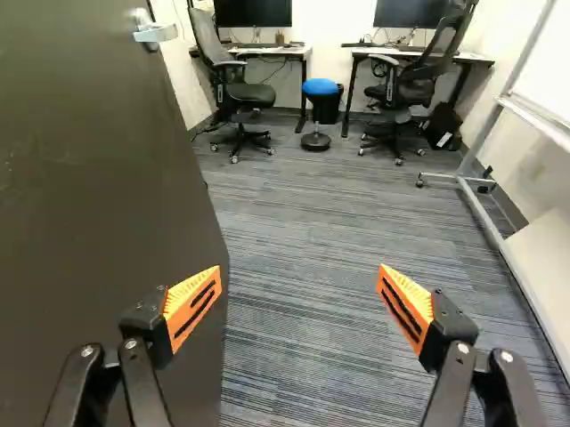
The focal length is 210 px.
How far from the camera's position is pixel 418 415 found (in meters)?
0.749

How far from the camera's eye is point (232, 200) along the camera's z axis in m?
1.624

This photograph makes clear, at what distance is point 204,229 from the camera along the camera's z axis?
0.824 metres

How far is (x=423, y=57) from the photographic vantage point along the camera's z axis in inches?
58.54

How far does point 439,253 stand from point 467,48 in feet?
7.702

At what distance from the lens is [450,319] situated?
115mm

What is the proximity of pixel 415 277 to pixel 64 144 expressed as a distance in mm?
1370

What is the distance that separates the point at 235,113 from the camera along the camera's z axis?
182.4 cm

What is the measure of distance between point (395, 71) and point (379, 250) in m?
1.381

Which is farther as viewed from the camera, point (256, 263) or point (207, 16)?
point (207, 16)

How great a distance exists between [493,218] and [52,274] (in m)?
2.072

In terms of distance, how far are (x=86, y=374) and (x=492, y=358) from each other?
0.188 metres

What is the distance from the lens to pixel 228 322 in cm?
98.6

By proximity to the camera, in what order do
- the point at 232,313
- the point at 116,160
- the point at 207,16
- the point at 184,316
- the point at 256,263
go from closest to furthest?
the point at 184,316 → the point at 116,160 → the point at 232,313 → the point at 256,263 → the point at 207,16

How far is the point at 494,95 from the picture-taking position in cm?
174.9

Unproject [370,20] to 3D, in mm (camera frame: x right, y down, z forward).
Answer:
(802, -2093, 2148)

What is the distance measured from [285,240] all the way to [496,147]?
6.058 feet

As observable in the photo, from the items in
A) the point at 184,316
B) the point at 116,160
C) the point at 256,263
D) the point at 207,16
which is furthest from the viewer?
the point at 207,16

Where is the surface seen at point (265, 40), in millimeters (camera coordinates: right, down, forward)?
(-308, -2101, 2409)

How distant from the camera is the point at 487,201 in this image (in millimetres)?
1582

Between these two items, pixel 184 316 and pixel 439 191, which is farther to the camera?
pixel 439 191

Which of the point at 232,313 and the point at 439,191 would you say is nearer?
the point at 232,313

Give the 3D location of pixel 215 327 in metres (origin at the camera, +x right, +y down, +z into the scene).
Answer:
(-0.302, 0.409, 0.818)
